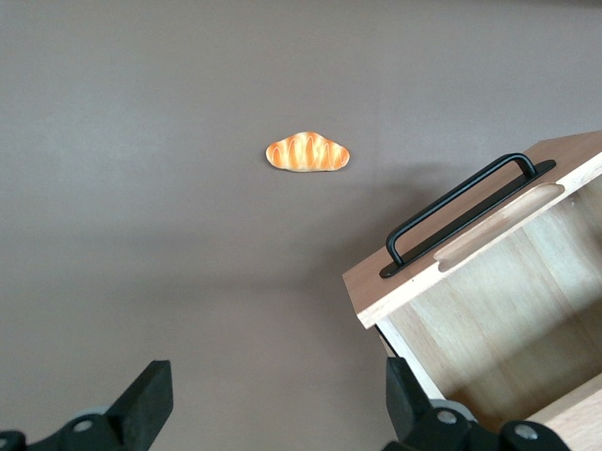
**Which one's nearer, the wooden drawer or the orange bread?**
It looks like the wooden drawer is nearer.

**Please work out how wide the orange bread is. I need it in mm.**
I'd estimate 62mm.

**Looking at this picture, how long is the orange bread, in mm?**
around 135mm

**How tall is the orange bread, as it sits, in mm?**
It's 23mm tall.

